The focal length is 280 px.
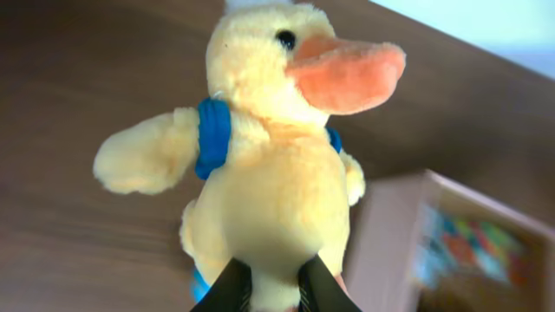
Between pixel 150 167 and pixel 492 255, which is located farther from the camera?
pixel 492 255

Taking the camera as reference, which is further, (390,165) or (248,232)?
(390,165)

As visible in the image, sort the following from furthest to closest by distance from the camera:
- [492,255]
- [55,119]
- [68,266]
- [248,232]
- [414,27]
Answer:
1. [414,27]
2. [492,255]
3. [55,119]
4. [68,266]
5. [248,232]

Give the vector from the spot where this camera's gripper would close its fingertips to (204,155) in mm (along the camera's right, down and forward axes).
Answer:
(-21, -34, -13)

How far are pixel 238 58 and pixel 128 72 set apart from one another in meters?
0.286

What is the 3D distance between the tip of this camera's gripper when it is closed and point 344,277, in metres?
0.271

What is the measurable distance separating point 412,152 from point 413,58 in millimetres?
153

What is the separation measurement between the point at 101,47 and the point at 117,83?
0.046 m

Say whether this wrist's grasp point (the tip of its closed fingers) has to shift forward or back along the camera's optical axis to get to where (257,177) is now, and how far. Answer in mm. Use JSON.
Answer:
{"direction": "back", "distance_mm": 18}

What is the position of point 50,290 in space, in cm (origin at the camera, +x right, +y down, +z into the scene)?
(-20.9, 12.3, 25.5)

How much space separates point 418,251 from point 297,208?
234 mm

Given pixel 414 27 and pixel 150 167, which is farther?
pixel 414 27

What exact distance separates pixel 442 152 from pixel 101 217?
17.63 inches

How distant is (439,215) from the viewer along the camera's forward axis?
347 mm

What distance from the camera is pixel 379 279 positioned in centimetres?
27.6

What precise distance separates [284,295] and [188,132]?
0.053 metres

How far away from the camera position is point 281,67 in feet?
0.270

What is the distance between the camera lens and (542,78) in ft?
1.708

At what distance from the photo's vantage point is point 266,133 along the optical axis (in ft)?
0.269

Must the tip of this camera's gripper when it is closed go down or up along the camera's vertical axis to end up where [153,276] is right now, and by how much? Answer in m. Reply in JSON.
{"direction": "down", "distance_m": 0.087}

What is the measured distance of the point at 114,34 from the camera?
31.7 centimetres

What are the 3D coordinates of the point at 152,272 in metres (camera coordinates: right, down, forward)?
(-0.128, 0.116, 0.281)

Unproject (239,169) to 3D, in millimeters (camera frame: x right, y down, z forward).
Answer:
(-11, 4, 80)

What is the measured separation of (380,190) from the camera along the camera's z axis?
0.332 metres

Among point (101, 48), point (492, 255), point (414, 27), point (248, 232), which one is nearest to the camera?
point (248, 232)

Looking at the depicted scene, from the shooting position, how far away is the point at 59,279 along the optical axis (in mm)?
258

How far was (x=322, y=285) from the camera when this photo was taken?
6.4 cm
